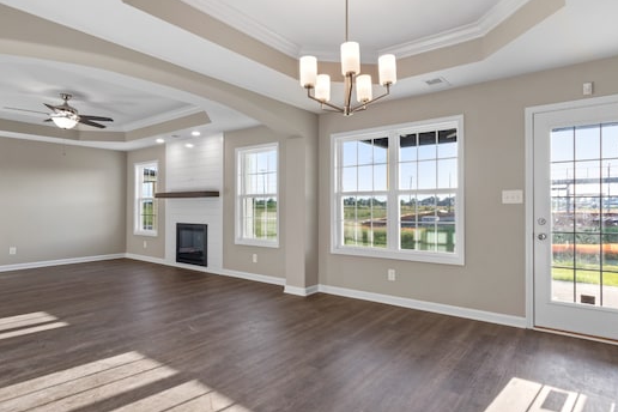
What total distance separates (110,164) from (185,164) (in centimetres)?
246

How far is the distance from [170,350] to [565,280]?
3.80 m

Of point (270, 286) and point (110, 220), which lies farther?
point (110, 220)

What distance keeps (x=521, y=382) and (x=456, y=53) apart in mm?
2924

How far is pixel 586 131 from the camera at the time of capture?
3403 millimetres

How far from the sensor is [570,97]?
11.3ft

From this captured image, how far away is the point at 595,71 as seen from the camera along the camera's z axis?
335cm

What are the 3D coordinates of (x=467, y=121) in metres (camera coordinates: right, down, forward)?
(1.79, -0.95, 4.04)

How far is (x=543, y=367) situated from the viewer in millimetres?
2781

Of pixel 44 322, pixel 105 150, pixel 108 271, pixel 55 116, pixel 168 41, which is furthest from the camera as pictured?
pixel 105 150

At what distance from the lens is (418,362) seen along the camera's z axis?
2.84 m

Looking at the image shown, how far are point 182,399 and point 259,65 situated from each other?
290 cm

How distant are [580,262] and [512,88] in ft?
6.17

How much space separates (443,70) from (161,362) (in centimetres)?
374

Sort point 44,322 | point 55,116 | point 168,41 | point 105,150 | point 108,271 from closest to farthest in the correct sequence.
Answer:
1. point 168,41
2. point 44,322
3. point 55,116
4. point 108,271
5. point 105,150

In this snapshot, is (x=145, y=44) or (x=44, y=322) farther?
(x=44, y=322)

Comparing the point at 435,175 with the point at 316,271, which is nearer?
the point at 435,175

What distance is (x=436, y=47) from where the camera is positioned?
359cm

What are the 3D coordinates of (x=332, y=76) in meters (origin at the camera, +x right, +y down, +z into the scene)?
(0.25, -1.43, 3.92)

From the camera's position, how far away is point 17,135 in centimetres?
672

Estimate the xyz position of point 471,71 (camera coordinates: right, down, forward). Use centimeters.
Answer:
(164, -136, 361)

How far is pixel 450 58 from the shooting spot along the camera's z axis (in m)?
3.52

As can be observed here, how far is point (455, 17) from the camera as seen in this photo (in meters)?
3.21
